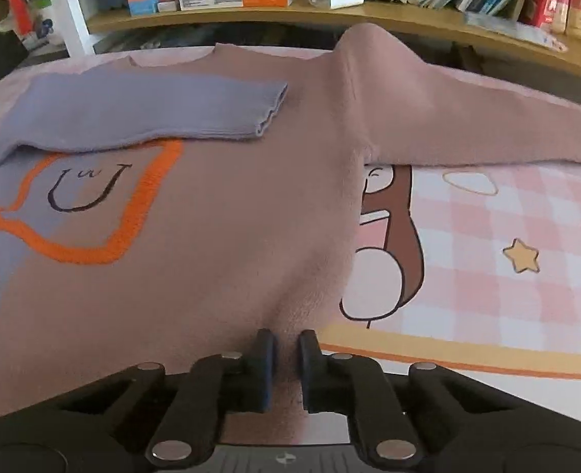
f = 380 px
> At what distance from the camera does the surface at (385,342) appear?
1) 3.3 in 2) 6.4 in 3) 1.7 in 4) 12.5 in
2
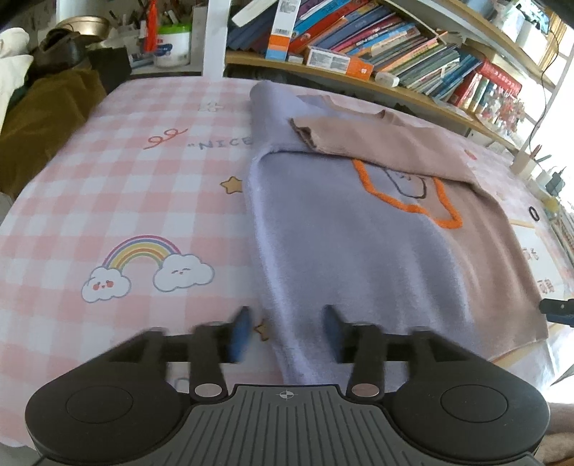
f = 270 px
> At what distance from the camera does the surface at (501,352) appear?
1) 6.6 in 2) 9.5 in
1
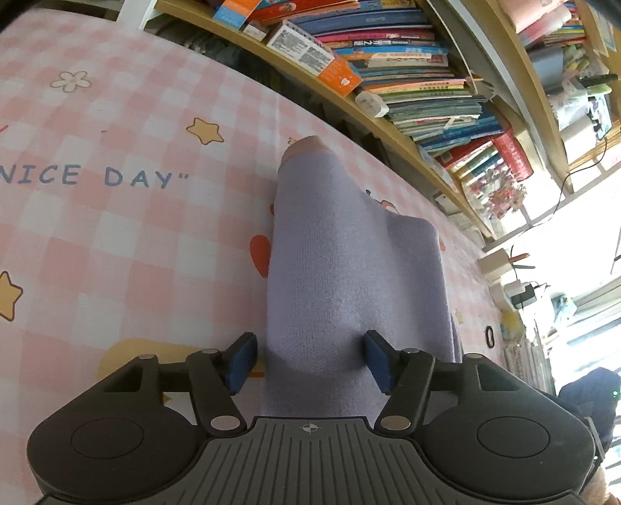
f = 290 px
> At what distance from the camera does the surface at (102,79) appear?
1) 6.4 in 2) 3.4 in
1
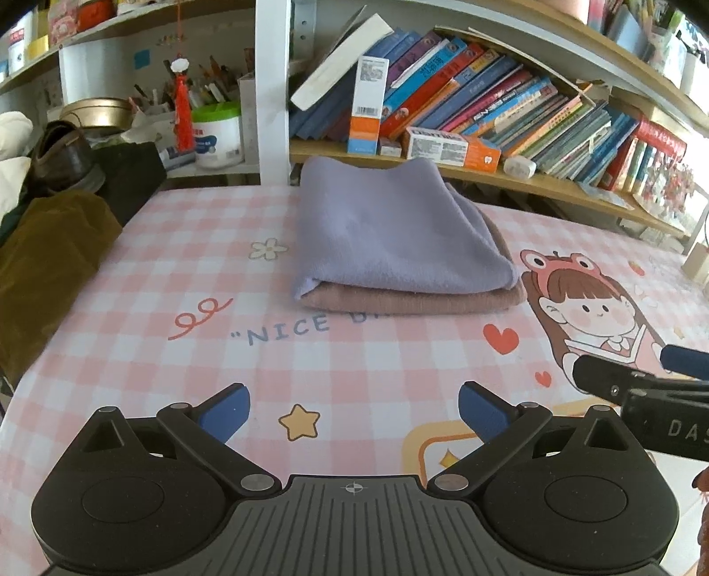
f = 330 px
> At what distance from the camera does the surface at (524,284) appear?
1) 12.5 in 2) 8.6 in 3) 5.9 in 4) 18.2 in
1
